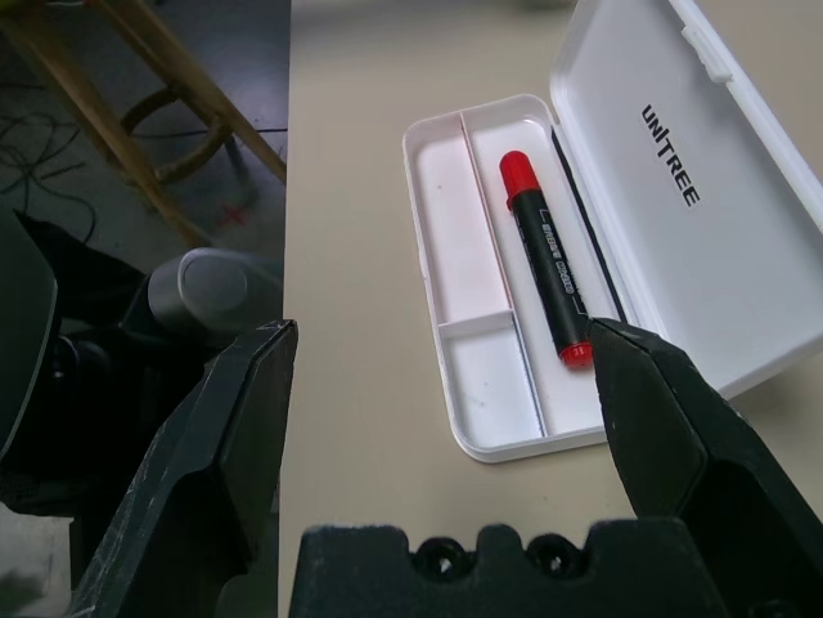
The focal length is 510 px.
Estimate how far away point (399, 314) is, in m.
0.261
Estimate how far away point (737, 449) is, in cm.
7.5
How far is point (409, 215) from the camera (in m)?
0.290
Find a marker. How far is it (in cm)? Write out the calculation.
Position in the image: (563, 308)
Opposite edges: (530, 265), (564, 253)
Span in pixels = sqrt((564 - 530)**2 + (265 - 253)**2) = 36 px
Physical span ~ 1.7 cm
Depth = focal length * physical span / span in pixels = 510 * 1.7 / 36 = 24.1 cm
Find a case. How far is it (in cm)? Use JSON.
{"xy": [684, 198], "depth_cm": 19.6}
